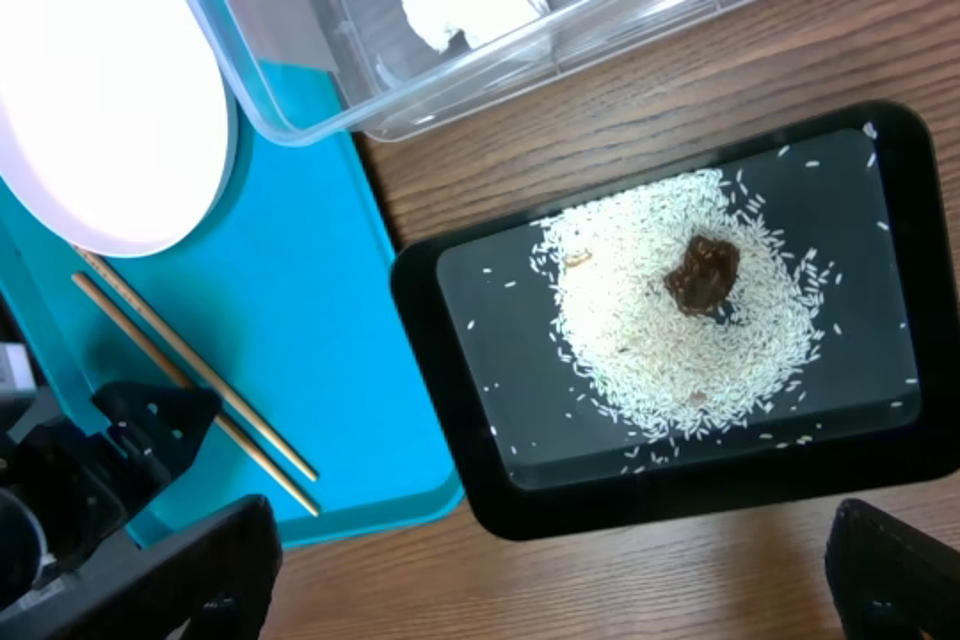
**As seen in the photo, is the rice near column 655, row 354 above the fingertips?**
Yes.

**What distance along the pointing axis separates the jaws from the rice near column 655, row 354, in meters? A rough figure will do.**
0.22 meters along the approach axis.

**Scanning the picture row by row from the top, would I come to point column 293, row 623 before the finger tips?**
No.

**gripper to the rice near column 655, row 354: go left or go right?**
Right.

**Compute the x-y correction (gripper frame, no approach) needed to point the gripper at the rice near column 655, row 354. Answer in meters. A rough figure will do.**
Go 0.06 meters to the right and 0.09 meters down.

